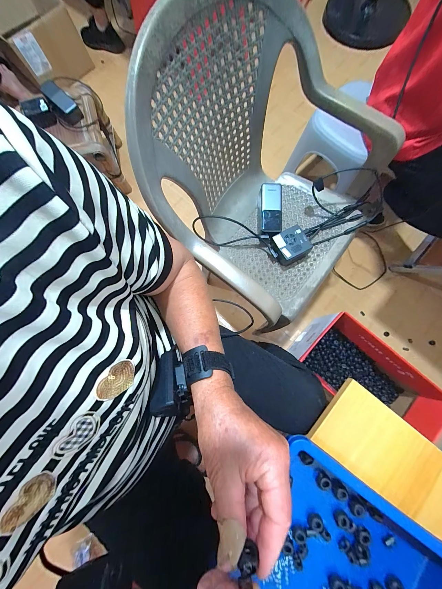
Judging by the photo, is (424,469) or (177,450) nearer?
(424,469)

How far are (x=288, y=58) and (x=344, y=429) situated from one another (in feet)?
4.462

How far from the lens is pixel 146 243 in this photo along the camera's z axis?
0.209m

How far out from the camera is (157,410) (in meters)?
0.238

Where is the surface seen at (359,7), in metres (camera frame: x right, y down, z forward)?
(0.674, -1.399, 1.068)

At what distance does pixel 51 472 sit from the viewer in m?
0.159

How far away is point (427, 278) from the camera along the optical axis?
2.855 feet

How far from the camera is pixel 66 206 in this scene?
0.128 m

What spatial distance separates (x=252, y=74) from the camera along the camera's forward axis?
39.6cm

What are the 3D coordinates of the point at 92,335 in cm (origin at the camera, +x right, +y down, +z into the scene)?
(-8.8, 2.8, 15.0)

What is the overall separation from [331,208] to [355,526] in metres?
0.626

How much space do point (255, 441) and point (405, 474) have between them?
283 mm

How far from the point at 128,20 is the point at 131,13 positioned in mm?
122

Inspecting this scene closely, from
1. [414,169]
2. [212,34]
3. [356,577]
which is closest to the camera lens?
[356,577]

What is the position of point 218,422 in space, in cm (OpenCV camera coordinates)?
(-0.3, 11.4, 19.4)

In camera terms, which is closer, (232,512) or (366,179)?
(232,512)

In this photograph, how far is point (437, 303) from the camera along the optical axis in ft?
2.793

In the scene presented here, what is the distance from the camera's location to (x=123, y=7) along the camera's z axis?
1143 millimetres

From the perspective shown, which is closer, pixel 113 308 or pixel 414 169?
pixel 113 308

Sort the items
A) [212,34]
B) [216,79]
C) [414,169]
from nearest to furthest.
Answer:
[212,34] → [216,79] → [414,169]

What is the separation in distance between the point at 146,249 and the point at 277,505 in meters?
0.235

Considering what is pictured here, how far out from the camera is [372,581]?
0.271m

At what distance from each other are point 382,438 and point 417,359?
704 mm
